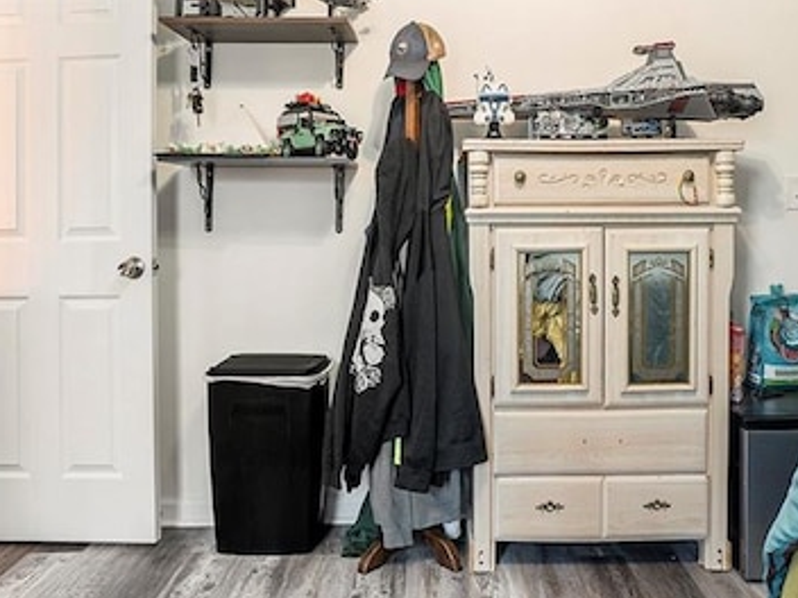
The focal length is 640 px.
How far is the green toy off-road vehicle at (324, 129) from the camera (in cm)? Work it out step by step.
Edge pixels: (276, 132), (361, 132)
Physical size ≈ 28.5 cm
Size in pixels = 361 − 276 = 85 px
Distance = focal length × physical size / size in pixels = 640 × 28.5 / 85 = 214.6 cm
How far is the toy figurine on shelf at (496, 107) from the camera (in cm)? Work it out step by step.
Edge pixels: (491, 69), (491, 138)
Physical size ≈ 22.3 cm
Size in pixels = 138 − 69 = 69 px
Distance = focal length × physical size / size in pixels = 640 × 22.3 / 69 = 206.8 cm
